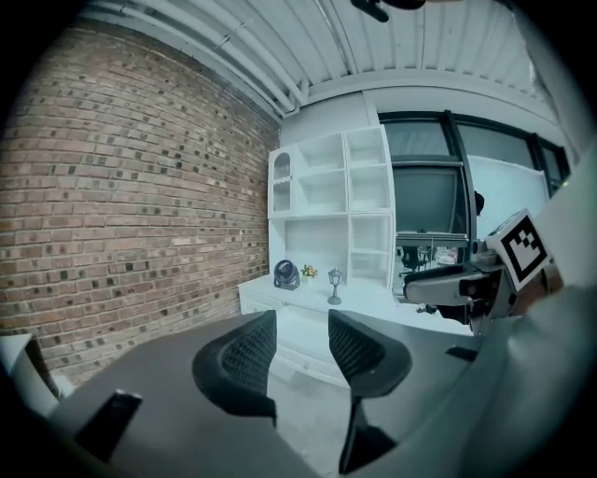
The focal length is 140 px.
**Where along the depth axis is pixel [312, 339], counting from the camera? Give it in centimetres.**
59.1

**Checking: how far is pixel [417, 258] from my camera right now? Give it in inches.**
50.0

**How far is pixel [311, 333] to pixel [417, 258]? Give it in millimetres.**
1395

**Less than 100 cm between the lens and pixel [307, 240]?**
No

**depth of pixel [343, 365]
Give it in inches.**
3.2

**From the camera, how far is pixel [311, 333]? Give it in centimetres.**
63.5

